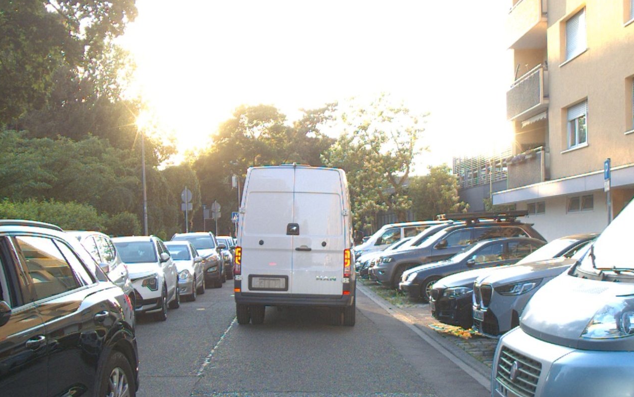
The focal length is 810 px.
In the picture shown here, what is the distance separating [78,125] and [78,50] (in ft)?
120

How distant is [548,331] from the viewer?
16.9 feet

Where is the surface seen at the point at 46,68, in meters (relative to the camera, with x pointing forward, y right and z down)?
(16.39, -5.45, -2.48)

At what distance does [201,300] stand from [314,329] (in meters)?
7.22

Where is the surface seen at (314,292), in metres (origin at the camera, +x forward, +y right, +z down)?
(12.87, -0.04, 1.42)

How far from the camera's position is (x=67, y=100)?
174ft

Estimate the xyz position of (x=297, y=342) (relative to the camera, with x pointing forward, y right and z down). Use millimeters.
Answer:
(11736, -284, 1994)

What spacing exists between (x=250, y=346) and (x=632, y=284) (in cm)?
697

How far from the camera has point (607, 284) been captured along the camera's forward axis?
4.97 meters

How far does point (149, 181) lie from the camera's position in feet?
152

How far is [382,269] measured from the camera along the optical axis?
21.8 meters

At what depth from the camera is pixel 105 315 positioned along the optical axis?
530 cm

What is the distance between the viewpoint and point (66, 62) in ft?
52.1

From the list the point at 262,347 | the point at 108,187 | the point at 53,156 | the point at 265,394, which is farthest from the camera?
the point at 108,187

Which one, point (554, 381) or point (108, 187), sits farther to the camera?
point (108, 187)

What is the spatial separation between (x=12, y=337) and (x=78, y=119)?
48.4m

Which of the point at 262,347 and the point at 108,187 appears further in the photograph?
the point at 108,187

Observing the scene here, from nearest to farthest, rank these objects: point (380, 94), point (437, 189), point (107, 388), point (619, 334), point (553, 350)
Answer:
point (619, 334), point (553, 350), point (107, 388), point (380, 94), point (437, 189)

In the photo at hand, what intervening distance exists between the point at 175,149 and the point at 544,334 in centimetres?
6751

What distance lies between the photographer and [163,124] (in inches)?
2766

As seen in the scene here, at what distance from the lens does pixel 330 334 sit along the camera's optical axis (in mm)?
12636

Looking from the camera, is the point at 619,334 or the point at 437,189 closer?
the point at 619,334

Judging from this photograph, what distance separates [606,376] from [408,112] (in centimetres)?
6302
